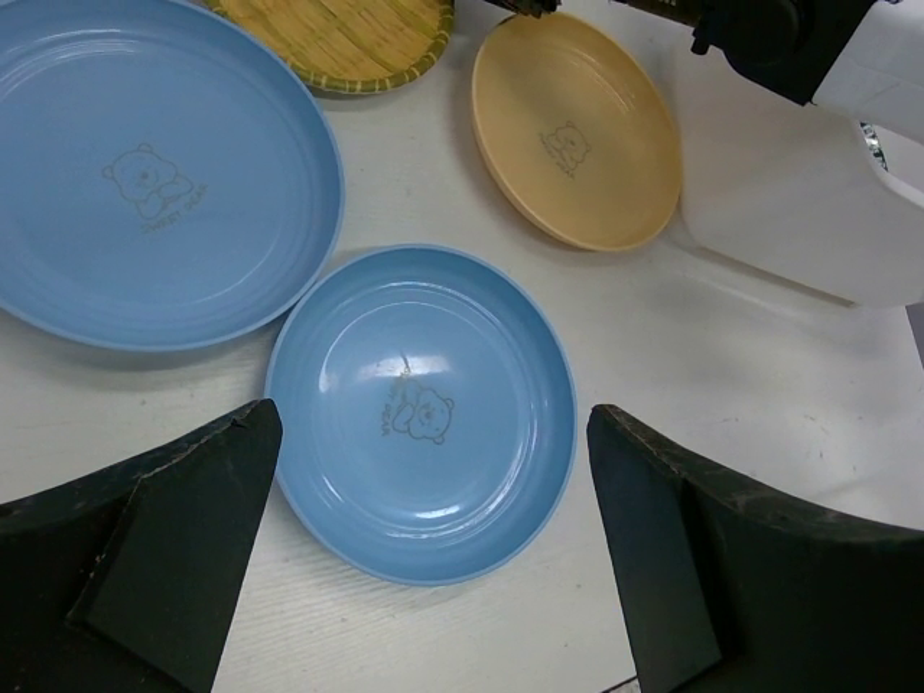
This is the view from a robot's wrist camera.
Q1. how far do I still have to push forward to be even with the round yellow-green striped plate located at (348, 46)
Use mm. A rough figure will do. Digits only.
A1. 311

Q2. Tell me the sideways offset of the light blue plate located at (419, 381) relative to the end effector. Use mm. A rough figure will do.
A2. left 15

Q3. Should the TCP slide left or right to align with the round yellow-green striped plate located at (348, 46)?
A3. left

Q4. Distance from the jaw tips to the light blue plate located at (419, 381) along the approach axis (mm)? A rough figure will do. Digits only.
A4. 128

